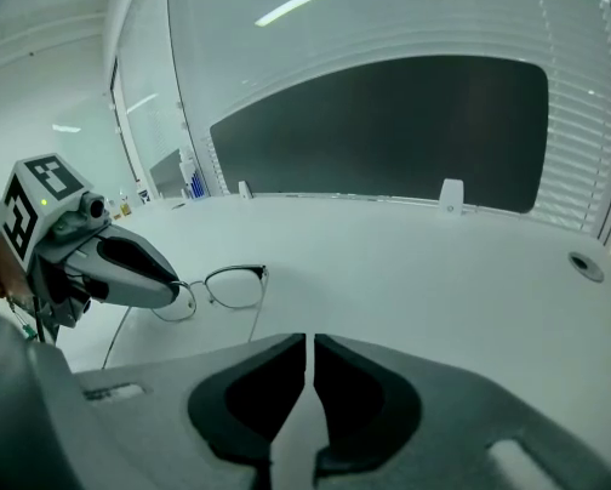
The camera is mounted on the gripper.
[request] Estimate depth: the point at (274, 220). (Unit: mm)
[reply] 361 mm
[request] At what distance from the camera does the point at (204, 291) appear in mm?
[reply] 214 mm
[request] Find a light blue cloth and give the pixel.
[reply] No light blue cloth in this image
